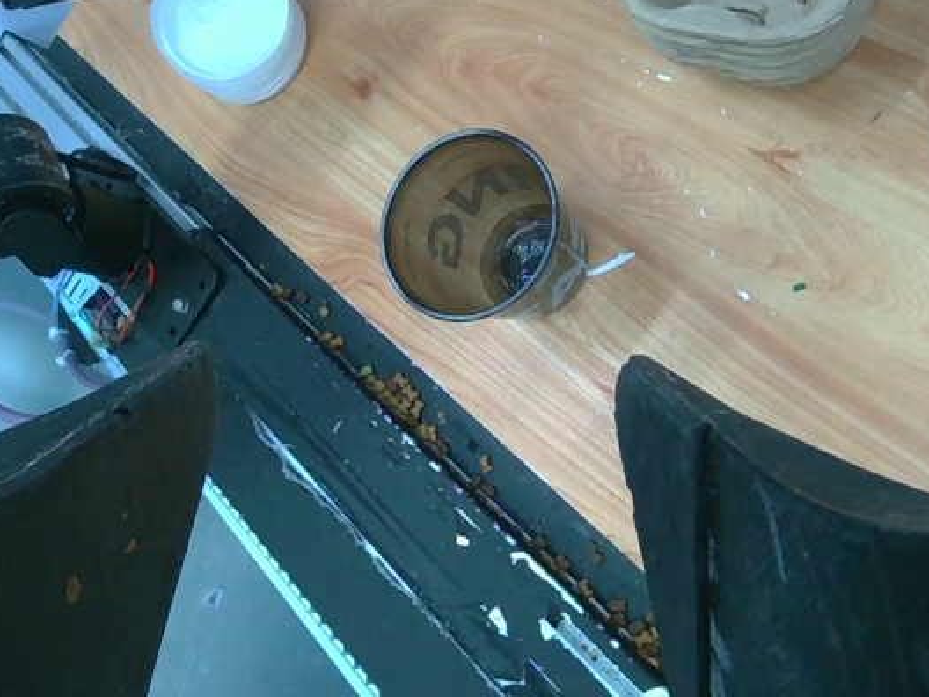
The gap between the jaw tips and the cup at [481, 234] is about 10 in.
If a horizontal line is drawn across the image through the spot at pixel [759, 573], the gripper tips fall above it.
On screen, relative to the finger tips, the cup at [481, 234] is higher.
